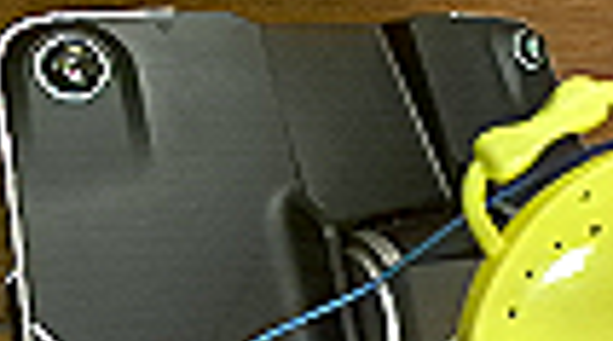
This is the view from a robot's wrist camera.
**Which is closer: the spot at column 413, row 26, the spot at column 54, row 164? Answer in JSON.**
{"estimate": "spot at column 54, row 164"}

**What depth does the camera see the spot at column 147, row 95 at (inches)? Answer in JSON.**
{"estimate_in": 18.3}

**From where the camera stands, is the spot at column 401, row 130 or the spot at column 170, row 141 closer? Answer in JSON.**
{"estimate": "spot at column 170, row 141"}

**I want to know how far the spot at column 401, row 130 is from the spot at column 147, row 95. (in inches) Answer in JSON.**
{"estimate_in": 11.0}

